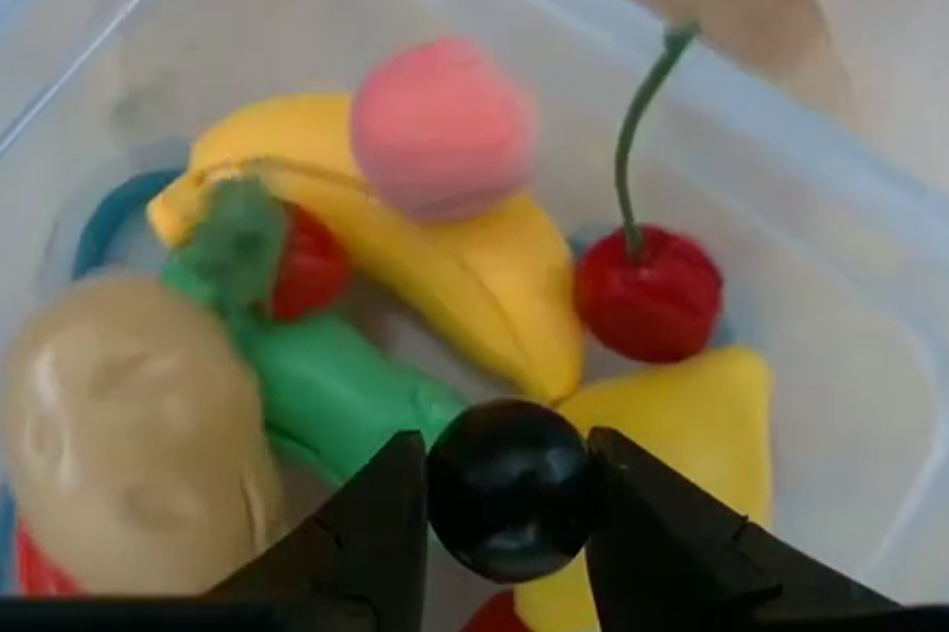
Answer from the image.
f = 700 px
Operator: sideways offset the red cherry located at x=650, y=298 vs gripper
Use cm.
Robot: right: 2.5 centimeters
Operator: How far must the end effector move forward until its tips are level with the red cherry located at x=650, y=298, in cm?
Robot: approx. 1.8 centimeters
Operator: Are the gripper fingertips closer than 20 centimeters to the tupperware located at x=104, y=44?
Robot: yes
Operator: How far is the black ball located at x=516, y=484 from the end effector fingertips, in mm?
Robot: approx. 20 millimeters
